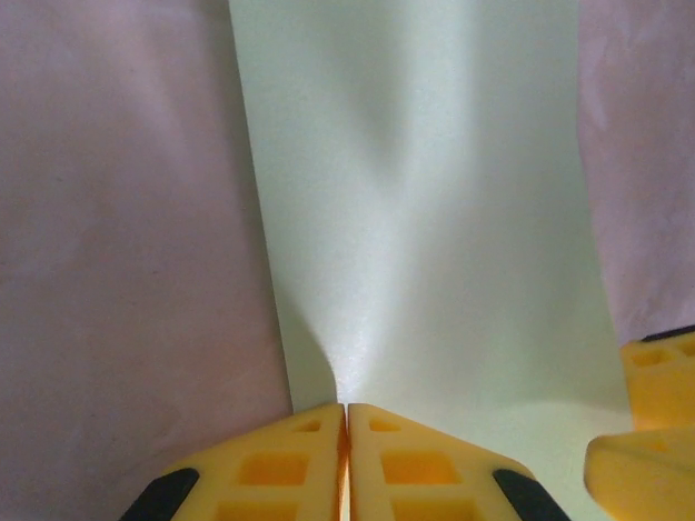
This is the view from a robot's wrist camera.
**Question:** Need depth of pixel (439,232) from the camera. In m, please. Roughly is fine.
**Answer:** 0.10 m

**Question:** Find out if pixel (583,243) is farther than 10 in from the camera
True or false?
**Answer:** false

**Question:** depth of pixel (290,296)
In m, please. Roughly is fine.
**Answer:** 0.08 m

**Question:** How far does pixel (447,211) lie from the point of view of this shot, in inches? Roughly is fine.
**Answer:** 4 in

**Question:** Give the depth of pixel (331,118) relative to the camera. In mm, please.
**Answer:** 80 mm

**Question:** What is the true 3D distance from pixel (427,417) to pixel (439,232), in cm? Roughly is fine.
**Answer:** 5 cm

